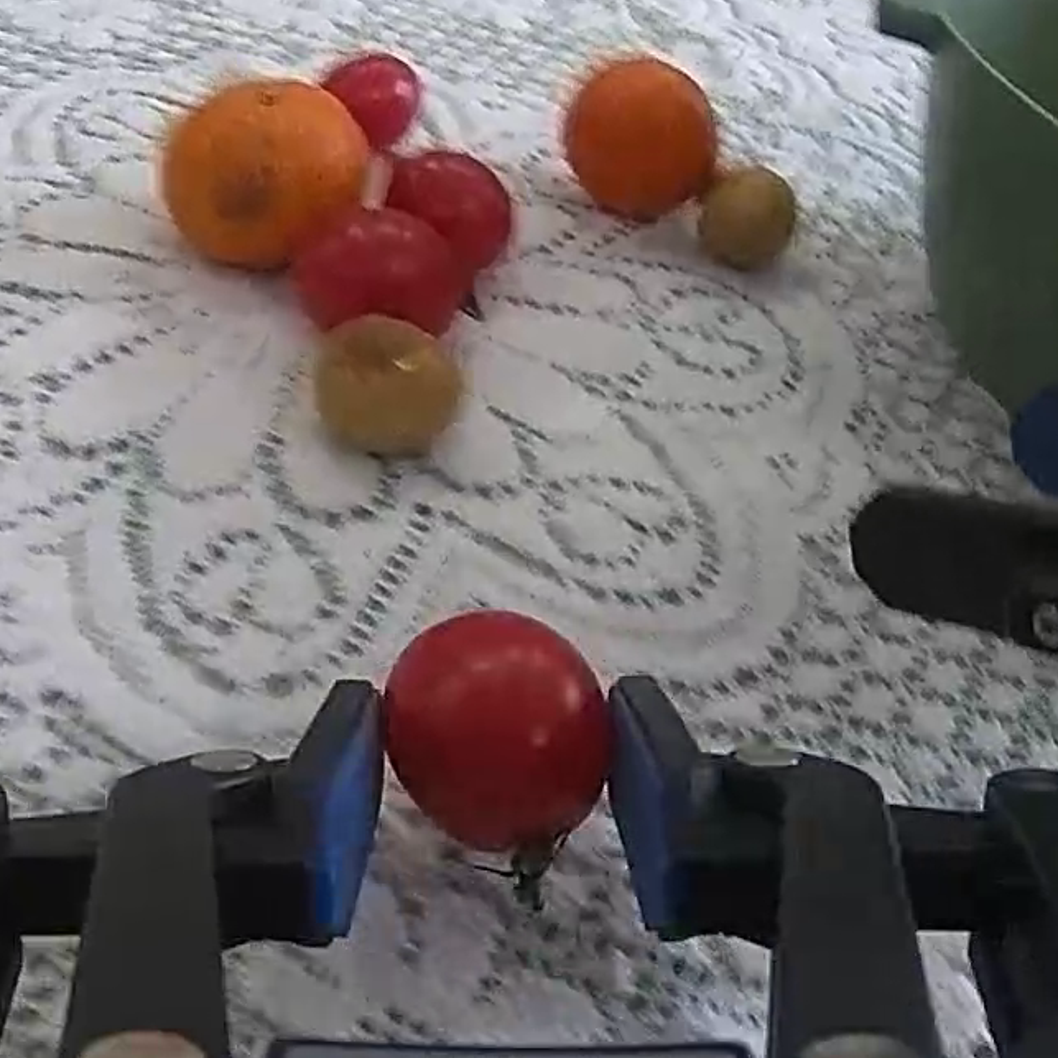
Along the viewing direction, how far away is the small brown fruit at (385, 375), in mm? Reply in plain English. The distance from the camera to the small brown fruit at (385, 375) is 224 mm.
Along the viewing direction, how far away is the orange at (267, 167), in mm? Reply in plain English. The distance from the camera to the orange at (267, 167) is 258 mm.
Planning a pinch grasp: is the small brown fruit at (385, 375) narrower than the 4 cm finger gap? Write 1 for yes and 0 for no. 1
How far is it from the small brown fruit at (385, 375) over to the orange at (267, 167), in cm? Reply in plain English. The distance of the small brown fruit at (385, 375) from the orange at (267, 167) is about 6.5 cm.
